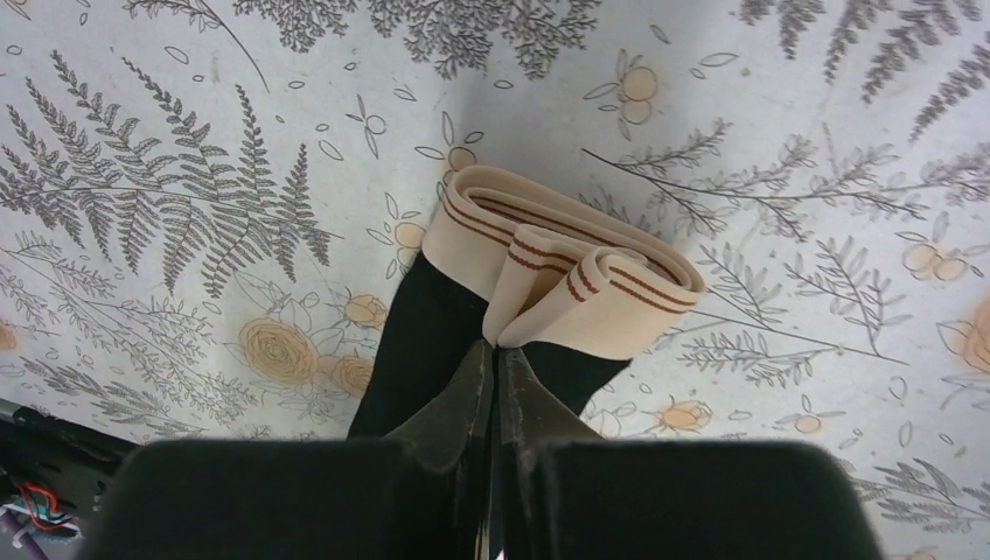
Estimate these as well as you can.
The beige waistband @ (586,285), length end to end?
8.1 cm
